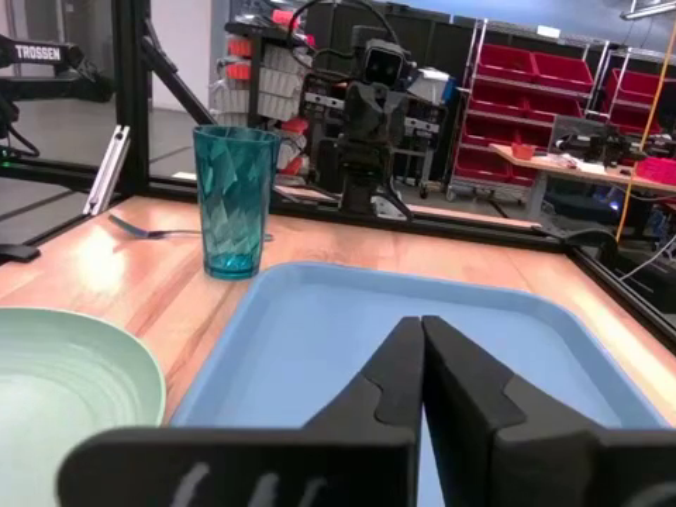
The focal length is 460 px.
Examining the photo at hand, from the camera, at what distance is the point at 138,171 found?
73.2 cm

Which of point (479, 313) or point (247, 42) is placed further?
point (247, 42)

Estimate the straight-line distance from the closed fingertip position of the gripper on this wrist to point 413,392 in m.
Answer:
0.042

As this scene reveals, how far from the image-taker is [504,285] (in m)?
0.583

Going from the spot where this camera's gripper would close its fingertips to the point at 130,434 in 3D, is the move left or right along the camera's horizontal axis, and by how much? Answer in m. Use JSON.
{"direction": "left", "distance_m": 0.036}

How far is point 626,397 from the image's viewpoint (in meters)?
0.356

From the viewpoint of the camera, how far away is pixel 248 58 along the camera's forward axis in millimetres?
2531

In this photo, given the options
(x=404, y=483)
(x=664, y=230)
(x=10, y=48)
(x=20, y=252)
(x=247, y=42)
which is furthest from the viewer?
(x=664, y=230)

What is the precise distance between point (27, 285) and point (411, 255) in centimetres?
44.3

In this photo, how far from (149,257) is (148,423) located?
11.83 inches

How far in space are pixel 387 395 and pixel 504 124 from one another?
12.709ft

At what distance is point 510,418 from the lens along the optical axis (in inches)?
2.28

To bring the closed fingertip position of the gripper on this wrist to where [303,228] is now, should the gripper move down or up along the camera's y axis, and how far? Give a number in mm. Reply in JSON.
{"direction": "up", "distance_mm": 56}

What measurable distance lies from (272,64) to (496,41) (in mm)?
2063

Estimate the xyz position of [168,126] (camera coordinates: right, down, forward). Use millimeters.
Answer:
(-1383, -1047, 3849)

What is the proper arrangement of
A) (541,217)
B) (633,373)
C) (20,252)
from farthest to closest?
(541,217) → (20,252) → (633,373)

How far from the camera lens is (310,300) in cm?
48.2

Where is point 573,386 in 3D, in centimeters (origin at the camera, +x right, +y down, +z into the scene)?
(20.9, 11.8, 38.6)

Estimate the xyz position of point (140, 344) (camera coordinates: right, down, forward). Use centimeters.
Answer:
(-13.5, 6.3, 32.3)

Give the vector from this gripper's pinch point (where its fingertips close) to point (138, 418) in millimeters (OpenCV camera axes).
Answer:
(-142, 83, 182)

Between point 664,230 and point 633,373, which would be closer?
point 633,373

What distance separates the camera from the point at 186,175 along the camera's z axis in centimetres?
83.7

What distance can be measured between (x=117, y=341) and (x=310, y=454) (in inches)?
13.37

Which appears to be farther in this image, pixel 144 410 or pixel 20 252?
pixel 20 252

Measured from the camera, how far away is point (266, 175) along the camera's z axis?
48.3 cm

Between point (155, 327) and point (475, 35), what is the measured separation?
3.779 meters

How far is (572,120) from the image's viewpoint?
99.23 inches
